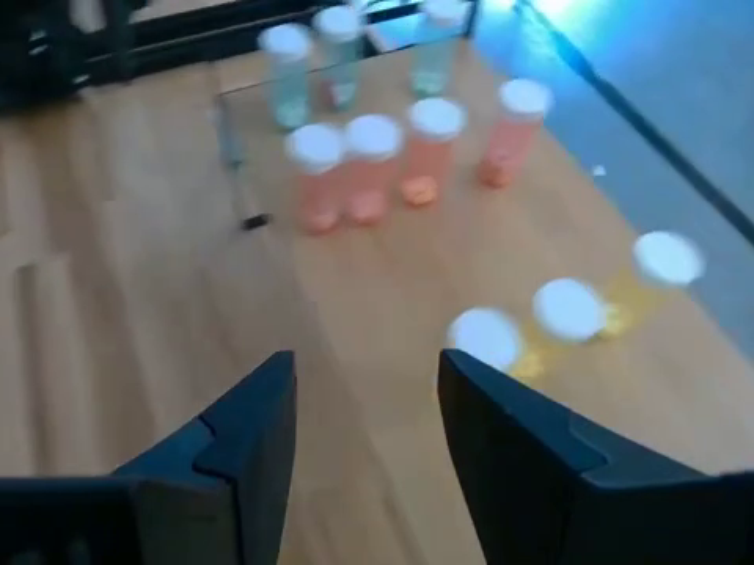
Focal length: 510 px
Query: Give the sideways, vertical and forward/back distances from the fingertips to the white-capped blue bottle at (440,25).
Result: About 59 millimetres right, 94 millimetres up and 251 millimetres forward.
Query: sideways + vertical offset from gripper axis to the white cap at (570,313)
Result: Aligning the claw with the white cap at (570,313) in gripper coordinates takes 85 millimetres right and 25 millimetres down.
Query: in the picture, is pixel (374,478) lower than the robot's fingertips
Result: Yes.
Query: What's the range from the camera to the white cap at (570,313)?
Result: 199 millimetres, roughly.
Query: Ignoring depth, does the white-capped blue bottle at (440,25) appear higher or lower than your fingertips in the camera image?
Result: In the camera image, the white-capped blue bottle at (440,25) appears higher than the fingertips.
